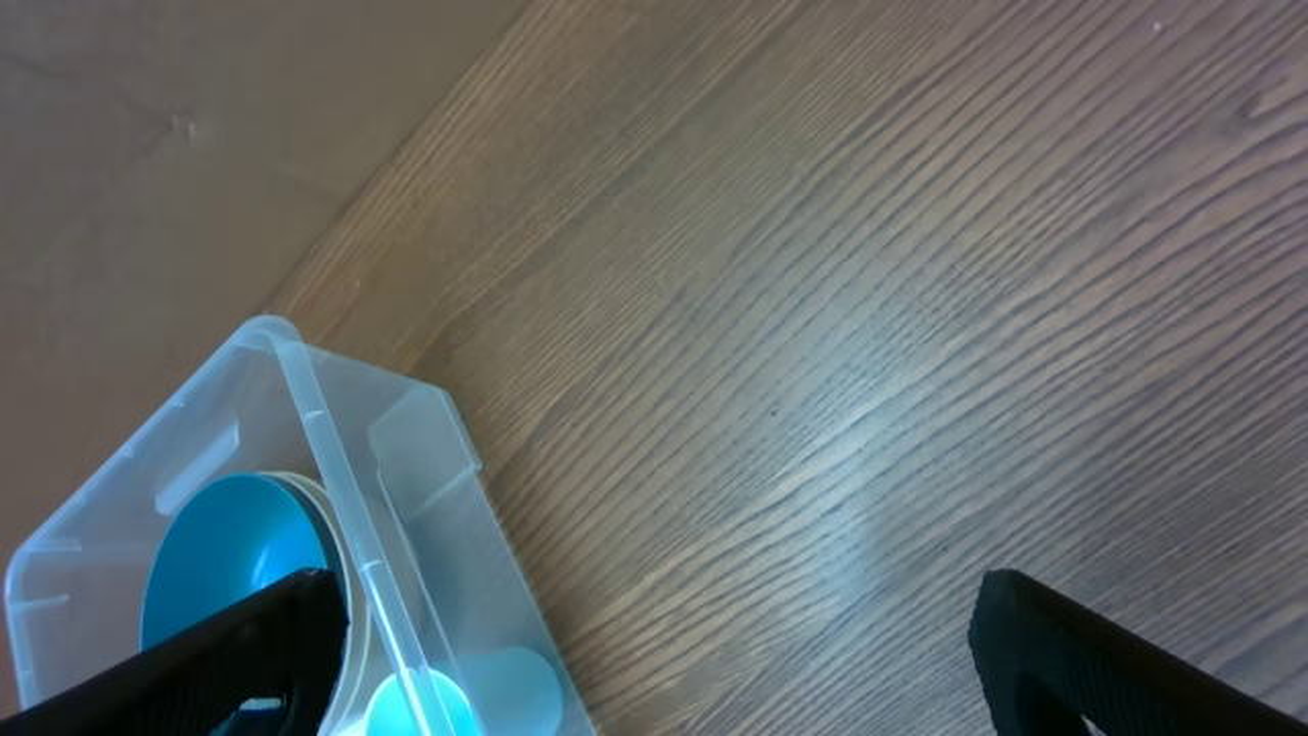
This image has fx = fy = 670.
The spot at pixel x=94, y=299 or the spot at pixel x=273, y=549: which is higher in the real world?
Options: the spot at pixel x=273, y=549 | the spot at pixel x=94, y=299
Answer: the spot at pixel x=94, y=299
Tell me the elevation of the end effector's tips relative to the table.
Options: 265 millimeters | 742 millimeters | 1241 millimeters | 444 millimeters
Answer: 265 millimeters
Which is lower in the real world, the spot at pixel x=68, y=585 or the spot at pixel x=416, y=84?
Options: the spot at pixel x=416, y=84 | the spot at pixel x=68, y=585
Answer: the spot at pixel x=416, y=84
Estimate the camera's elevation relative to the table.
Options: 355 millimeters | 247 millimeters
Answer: 355 millimeters
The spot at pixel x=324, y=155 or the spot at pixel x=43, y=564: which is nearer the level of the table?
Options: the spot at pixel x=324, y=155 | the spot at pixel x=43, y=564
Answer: the spot at pixel x=324, y=155
